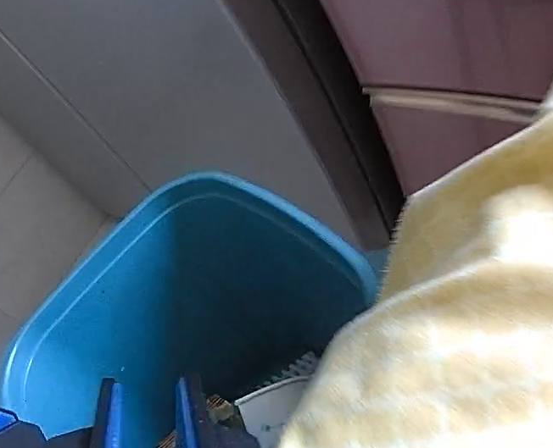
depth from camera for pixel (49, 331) approx. 30.5 centimeters
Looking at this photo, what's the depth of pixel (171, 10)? approx. 57.9 centimeters
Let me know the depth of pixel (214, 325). approx. 38.4 centimeters
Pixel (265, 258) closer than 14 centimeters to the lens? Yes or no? no
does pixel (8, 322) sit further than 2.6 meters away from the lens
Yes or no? no
